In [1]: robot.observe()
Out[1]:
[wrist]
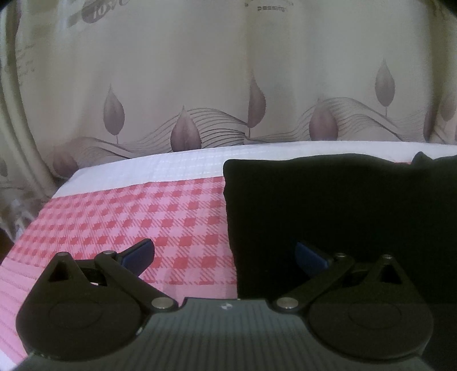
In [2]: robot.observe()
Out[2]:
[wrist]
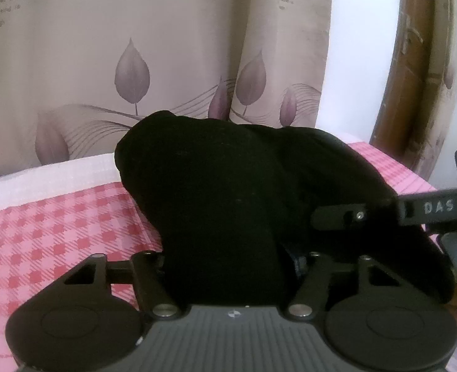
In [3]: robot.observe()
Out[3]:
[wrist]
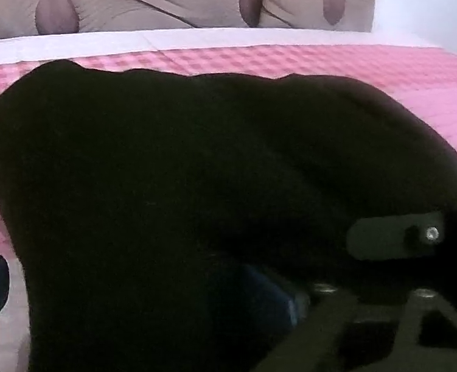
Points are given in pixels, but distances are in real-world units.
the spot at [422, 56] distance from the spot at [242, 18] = 30.2 cm
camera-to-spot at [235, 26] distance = 62.0 cm
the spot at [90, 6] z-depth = 50.8 cm
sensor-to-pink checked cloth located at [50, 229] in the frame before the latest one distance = 16.9 cm
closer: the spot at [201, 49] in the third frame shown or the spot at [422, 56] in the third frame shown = the spot at [201, 49] in the third frame shown
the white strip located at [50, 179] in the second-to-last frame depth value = 22.7 cm
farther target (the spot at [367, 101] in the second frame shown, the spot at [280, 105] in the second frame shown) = the spot at [367, 101] in the second frame shown
